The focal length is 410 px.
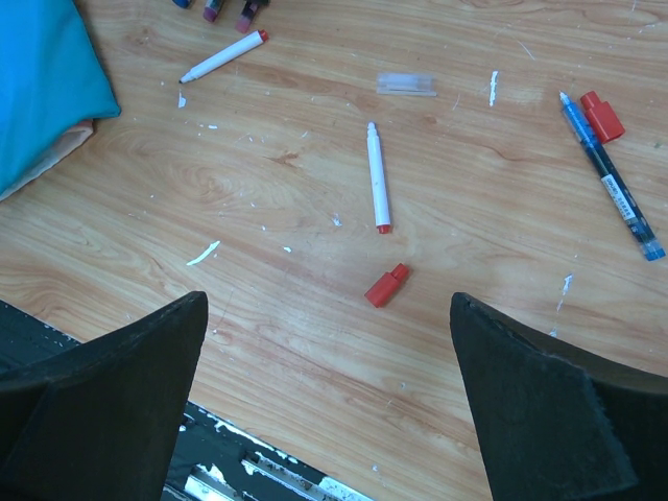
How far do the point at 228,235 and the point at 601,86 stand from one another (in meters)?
0.28

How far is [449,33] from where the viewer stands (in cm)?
29.6

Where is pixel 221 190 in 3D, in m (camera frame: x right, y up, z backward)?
(-0.089, 0.046, -0.329)

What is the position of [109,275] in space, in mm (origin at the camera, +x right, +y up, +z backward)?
(-191, -23, -347)

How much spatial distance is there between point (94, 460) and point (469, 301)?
11.0cm

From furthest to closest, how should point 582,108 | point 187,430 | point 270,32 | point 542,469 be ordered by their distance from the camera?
point 270,32 > point 187,430 > point 582,108 > point 542,469

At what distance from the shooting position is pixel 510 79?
281 mm

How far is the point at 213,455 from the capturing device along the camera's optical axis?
0.30m

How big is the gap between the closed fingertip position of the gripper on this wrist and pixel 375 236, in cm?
15.0

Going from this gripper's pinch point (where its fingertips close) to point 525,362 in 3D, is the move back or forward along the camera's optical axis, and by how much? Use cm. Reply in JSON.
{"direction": "back", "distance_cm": 5.7}

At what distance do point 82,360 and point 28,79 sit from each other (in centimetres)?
38.5

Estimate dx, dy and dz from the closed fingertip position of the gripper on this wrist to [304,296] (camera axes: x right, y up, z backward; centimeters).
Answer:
(-1.3, -1.7, -15.1)

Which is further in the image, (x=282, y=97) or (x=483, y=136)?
(x=282, y=97)

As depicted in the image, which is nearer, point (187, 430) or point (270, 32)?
point (187, 430)

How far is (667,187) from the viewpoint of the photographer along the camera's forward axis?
9.81 inches

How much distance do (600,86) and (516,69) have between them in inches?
2.14

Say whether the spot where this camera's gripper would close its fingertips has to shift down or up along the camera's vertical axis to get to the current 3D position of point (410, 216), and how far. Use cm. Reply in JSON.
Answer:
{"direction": "up", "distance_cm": 4.2}

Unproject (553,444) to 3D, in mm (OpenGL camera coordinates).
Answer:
(45, -39, -80)

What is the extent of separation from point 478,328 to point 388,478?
0.20 m

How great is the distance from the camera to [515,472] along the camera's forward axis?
9.7cm

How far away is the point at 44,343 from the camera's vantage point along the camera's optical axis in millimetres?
354

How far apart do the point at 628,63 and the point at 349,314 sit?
250 millimetres

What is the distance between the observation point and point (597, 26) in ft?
0.89

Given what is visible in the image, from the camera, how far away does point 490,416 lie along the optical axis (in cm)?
11.3

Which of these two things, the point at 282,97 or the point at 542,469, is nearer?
the point at 542,469

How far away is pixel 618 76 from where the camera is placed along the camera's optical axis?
0.26 metres

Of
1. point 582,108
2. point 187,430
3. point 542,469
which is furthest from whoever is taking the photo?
point 187,430
